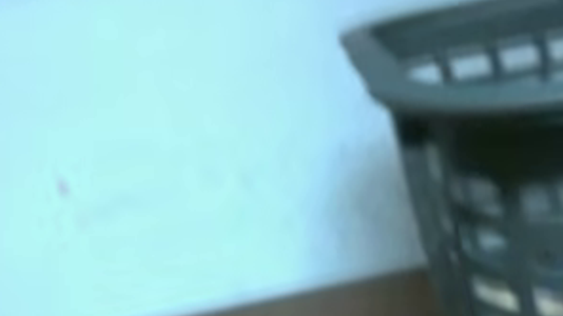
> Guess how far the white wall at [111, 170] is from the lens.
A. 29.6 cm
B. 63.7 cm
B
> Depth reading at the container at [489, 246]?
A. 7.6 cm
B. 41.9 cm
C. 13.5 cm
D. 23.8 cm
D
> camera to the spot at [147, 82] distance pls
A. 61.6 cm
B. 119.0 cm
A
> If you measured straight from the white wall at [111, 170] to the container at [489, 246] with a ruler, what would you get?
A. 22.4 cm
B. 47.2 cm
B
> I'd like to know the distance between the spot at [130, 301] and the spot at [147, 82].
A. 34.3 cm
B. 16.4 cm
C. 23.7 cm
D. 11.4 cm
C
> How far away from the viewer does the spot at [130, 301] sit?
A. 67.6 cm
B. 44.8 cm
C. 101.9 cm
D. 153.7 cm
A
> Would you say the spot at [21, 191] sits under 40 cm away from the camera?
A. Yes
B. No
B
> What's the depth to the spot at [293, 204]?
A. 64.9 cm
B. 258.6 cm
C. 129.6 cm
A
